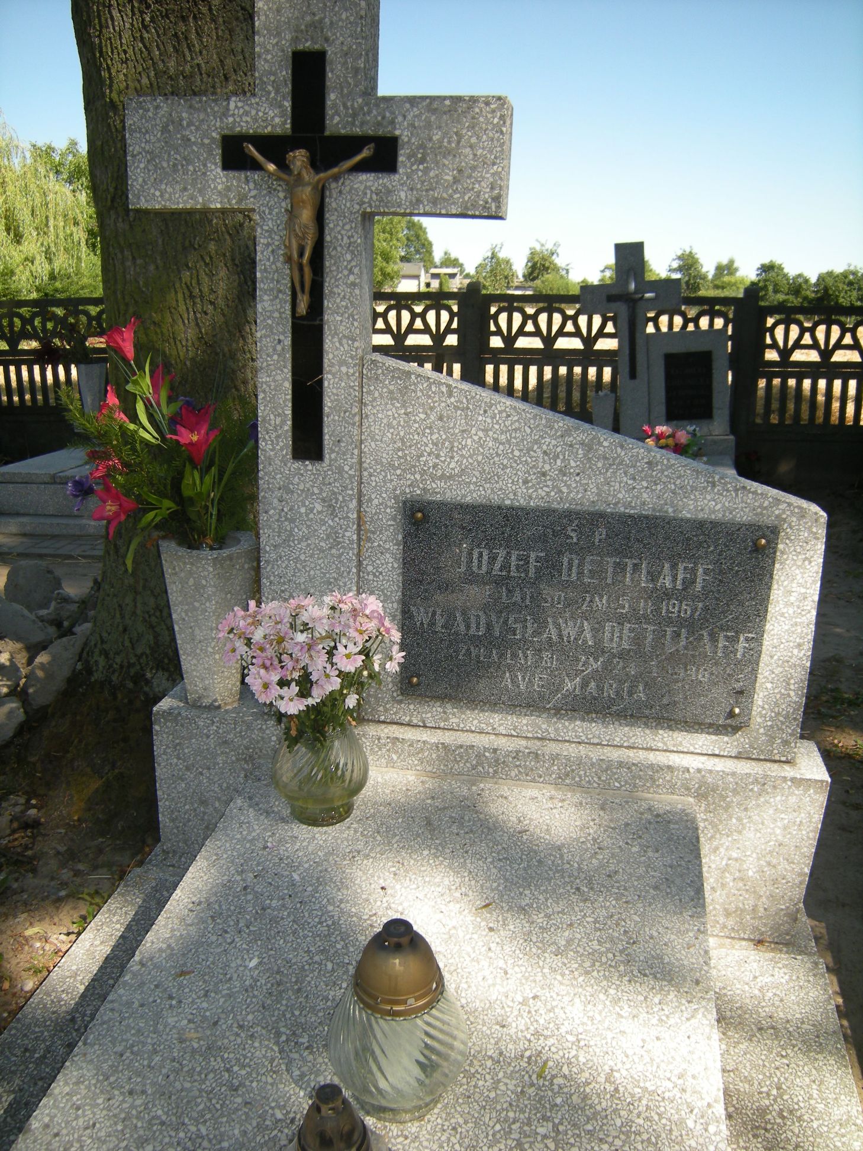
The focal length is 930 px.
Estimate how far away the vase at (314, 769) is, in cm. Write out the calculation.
Endpoints: (332, 734), (331, 825)
Physical size ≈ 13.6 cm
Apparent size = √((332 − 331)² + (825 − 734)²) = 91 px
Depth = focal length × physical size / apparent size = 930 × 13.6 / 91 = 139.0 cm
